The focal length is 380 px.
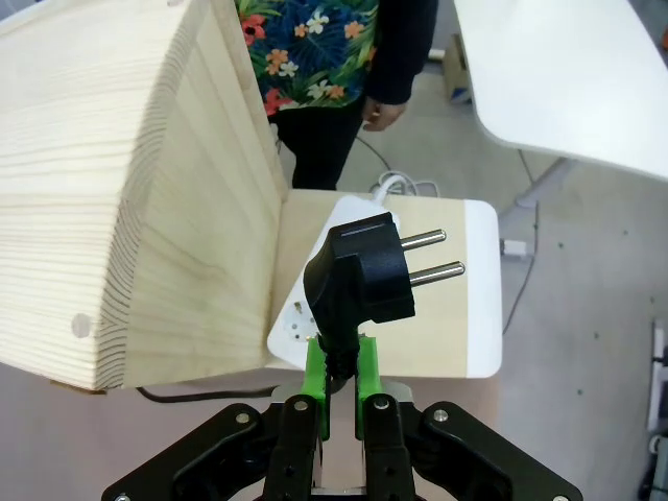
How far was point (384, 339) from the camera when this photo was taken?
37.9 cm

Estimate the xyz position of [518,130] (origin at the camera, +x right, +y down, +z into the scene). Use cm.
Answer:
(28.6, -20.0, 51.7)

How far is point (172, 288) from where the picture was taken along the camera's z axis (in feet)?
0.508

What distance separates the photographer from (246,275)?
0.945ft

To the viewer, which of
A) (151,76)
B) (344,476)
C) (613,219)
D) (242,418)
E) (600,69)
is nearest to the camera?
(242,418)

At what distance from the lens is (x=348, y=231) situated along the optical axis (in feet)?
0.384

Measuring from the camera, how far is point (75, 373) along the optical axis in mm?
95

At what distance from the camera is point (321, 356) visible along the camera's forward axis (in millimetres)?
133

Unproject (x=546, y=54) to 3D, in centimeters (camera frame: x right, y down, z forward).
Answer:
(40.4, -39.1, 56.5)

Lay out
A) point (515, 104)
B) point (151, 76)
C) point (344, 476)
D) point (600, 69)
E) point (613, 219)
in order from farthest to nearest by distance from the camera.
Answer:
point (613, 219)
point (600, 69)
point (515, 104)
point (344, 476)
point (151, 76)

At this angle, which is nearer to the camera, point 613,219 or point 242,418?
point 242,418

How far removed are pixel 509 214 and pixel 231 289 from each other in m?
0.960

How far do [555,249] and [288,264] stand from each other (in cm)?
135.4

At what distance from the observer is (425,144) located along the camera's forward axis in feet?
4.906

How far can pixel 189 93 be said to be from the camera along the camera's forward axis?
0.486ft

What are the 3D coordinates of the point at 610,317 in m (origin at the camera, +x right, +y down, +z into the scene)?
(1.171, 0.246, 1.293)

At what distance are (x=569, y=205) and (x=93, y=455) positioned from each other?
1.769 m

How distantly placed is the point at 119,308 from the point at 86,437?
17.80 inches

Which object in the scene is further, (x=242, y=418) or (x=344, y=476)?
(x=344, y=476)

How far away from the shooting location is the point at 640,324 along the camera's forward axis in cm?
128.3

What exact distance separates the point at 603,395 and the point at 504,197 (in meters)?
0.943
